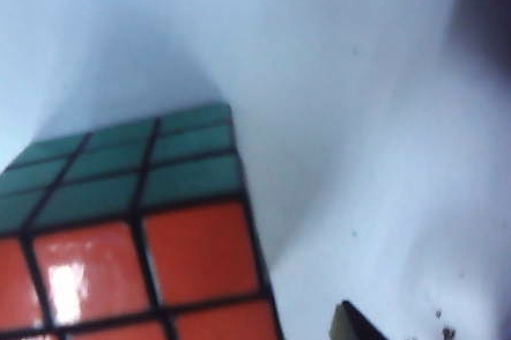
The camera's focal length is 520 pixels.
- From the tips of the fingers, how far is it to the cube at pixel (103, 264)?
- It measures 1.2 centimetres.
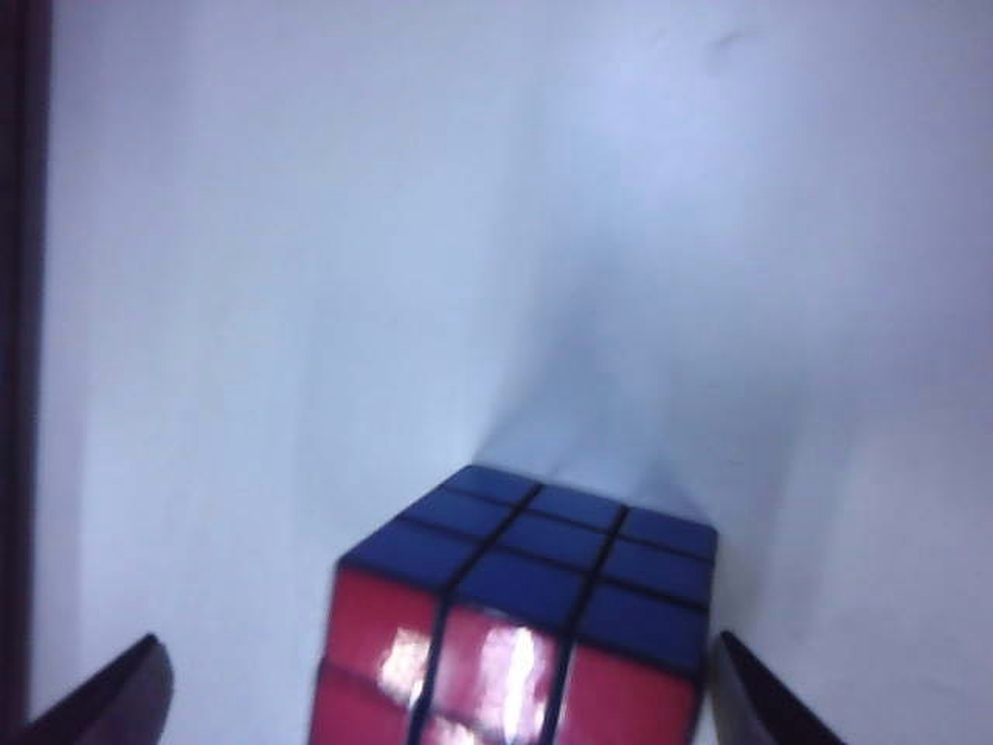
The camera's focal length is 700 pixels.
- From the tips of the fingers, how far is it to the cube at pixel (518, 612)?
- It measures 1.4 centimetres.
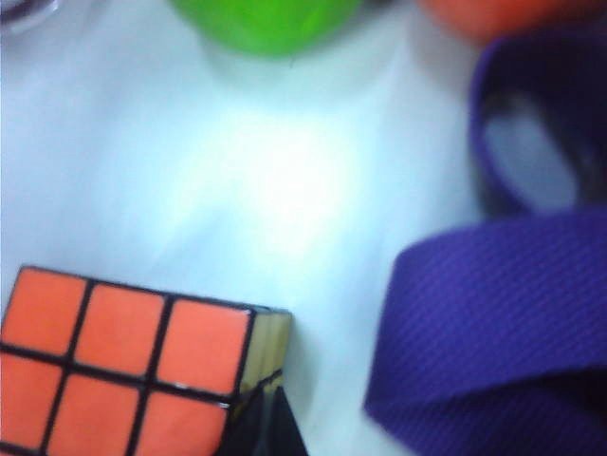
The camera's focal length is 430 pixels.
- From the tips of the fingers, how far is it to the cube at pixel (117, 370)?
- It measures 3.2 centimetres.
